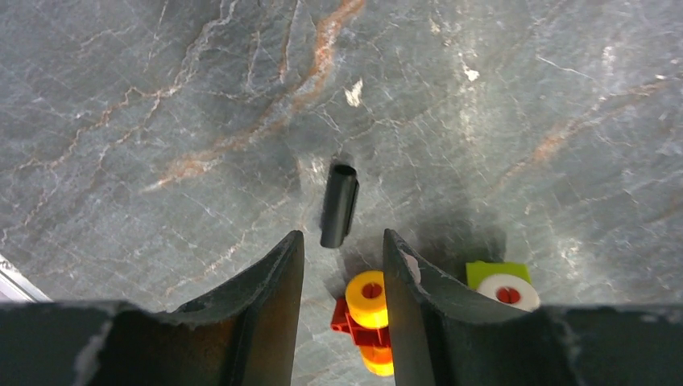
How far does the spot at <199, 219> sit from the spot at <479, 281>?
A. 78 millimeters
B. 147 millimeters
B.
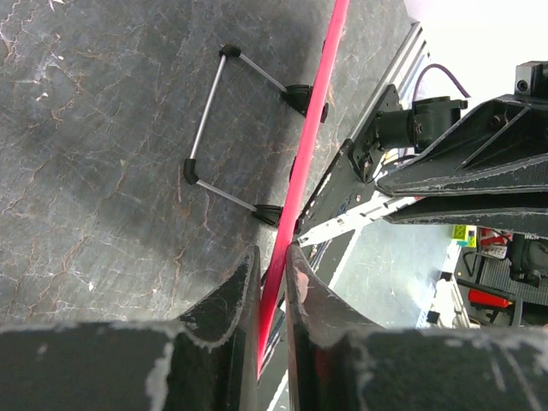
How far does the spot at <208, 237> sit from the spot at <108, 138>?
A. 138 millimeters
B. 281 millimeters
A.
